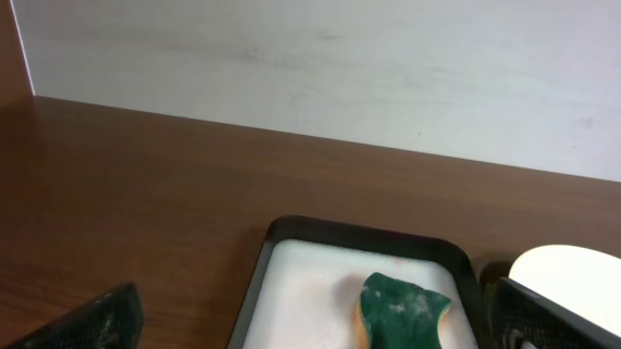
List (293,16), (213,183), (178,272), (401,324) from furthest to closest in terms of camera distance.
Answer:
(293,16), (213,183), (178,272), (401,324)

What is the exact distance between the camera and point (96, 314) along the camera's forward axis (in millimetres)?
78

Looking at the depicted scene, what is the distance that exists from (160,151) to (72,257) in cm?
21.3

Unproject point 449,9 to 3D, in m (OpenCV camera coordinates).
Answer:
(0.193, -0.229, 0.481)

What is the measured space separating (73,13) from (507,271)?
0.710m

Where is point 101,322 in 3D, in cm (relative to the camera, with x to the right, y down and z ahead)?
(-4.7, 3.3, 8.0)

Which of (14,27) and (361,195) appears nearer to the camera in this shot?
(361,195)

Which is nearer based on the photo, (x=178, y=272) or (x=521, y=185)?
(x=178, y=272)

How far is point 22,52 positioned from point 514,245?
80.4 cm

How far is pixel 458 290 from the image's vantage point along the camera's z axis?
1.021 ft

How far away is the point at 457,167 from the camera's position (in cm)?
54.6

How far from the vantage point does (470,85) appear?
0.524m

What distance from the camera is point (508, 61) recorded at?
50.0 centimetres

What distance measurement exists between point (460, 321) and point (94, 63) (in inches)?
25.82

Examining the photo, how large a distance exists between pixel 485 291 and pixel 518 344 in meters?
0.268

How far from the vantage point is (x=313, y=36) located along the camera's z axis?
1.727 feet

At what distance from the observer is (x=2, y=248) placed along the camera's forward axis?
12.49 inches

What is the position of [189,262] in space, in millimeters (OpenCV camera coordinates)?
(-111, 81, 326)

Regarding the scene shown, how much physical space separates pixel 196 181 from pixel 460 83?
15.92 inches

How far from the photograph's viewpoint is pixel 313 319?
277 mm

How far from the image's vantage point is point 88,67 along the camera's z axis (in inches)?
23.79

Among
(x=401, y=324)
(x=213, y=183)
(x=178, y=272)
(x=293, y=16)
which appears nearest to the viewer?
(x=401, y=324)

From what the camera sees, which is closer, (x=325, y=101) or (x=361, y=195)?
(x=361, y=195)
